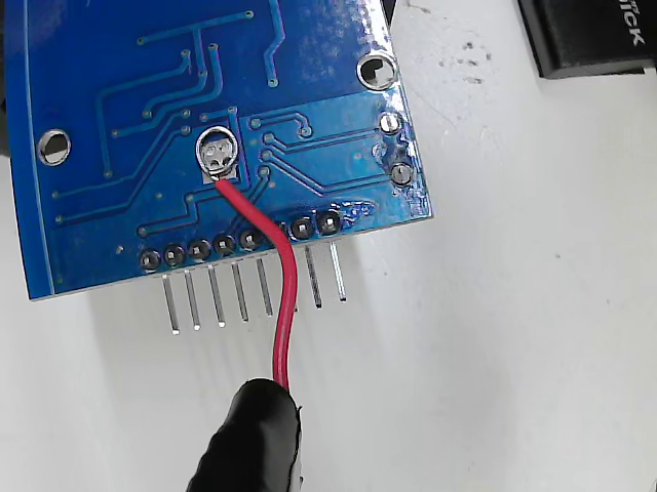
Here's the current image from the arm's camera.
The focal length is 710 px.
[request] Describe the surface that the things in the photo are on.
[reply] They are on a plain white surface with a few small dark marks.
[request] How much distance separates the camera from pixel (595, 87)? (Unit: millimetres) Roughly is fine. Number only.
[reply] 223
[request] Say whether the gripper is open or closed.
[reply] I can't tell whether the gripper is open or closed, as only a single black tip is visible at the bottom.
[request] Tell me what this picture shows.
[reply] A blue circuit board with a row of metal pins lies on a white surface, with a red wire reaching one of its round metal holes from a black tip at the bottom, and a black object sits in the top right corner.
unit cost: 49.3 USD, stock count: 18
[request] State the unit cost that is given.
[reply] The unit cost is 49.3 USD.
